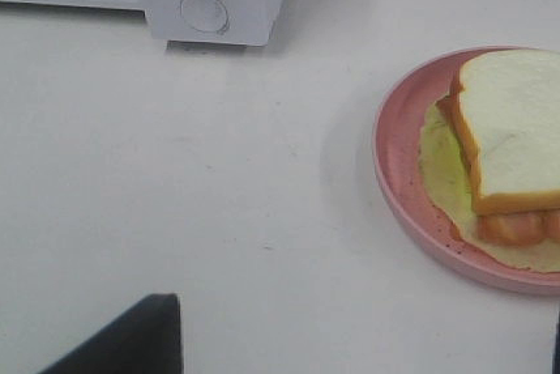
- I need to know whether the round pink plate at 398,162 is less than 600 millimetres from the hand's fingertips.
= Yes.
